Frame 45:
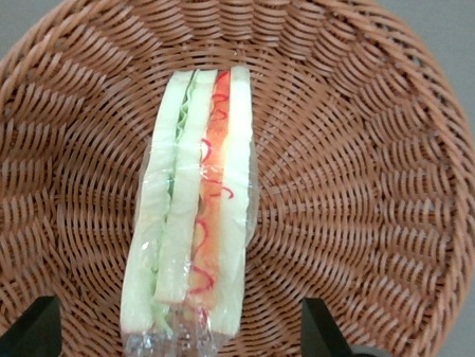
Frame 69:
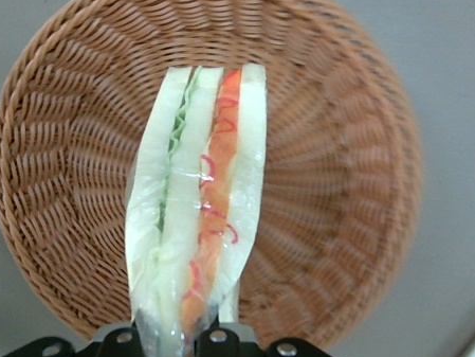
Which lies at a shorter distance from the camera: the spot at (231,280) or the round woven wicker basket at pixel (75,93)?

the spot at (231,280)

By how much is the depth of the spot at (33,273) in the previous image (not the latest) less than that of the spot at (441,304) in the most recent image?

10 cm

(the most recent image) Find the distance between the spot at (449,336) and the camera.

roughly 36 cm

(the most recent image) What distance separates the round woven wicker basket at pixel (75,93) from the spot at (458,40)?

roughly 28 cm

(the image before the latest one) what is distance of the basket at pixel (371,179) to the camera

roughly 27 cm

